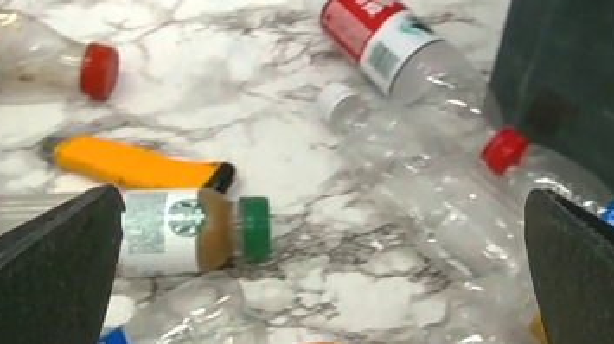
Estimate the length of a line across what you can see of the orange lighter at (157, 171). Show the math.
Real size ≈ 12.8 cm
Edge pixels: (52, 150), (228, 186)
Size in the image = √((228 - 52)² + (186 - 150)²) = 180 px
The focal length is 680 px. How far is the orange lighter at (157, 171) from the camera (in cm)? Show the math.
Depth = focal length · real size / size in the image = 680 · 12.8 / 180 = 48.4 cm
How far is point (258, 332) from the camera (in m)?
0.416
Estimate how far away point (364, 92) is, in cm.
55.6
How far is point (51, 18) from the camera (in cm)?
57.7
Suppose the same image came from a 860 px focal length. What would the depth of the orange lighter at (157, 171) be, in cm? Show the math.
Depth = focal length · real size / size in the image = 860 · 12.8 / 180 = 61.2 cm
